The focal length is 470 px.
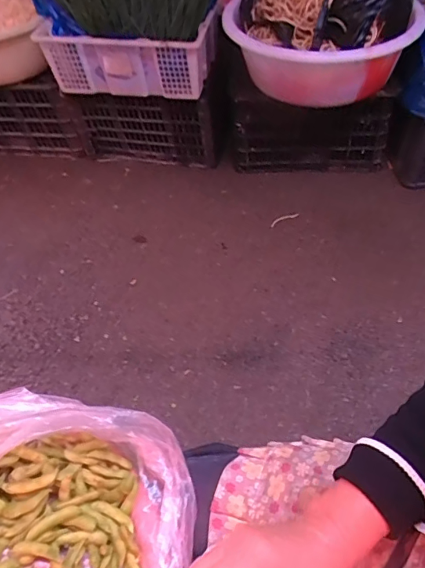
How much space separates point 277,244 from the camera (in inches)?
51.63

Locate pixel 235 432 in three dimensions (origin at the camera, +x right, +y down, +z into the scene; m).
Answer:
(0.051, 0.319, 0.992)

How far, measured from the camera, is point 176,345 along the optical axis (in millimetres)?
1148

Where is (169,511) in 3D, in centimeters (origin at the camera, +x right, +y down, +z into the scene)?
(-4.2, 22.9, 46.8)

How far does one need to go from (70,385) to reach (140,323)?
22.1 centimetres

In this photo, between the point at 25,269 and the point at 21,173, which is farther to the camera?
the point at 21,173

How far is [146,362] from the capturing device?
113.3 centimetres

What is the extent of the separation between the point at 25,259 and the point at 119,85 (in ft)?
1.92

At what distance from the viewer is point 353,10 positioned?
127.5 centimetres

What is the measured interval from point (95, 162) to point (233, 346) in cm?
93.4

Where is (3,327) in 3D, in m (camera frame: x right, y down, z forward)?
(-0.544, 0.115, 1.272)

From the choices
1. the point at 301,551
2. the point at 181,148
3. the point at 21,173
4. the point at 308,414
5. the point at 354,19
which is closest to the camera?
the point at 301,551

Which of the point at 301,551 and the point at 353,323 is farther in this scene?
the point at 353,323

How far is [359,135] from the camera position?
1396 millimetres

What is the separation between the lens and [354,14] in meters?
1.30

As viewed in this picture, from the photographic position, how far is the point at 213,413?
3.364 feet

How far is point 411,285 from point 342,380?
346 mm

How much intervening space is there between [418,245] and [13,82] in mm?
1354

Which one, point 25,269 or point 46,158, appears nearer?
point 25,269

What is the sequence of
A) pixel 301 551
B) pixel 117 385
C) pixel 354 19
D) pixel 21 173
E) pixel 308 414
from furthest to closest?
pixel 21 173
pixel 354 19
pixel 117 385
pixel 308 414
pixel 301 551

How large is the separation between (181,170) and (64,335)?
66.4 centimetres

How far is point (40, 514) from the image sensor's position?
459 mm

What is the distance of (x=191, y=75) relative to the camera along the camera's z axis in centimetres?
133.7
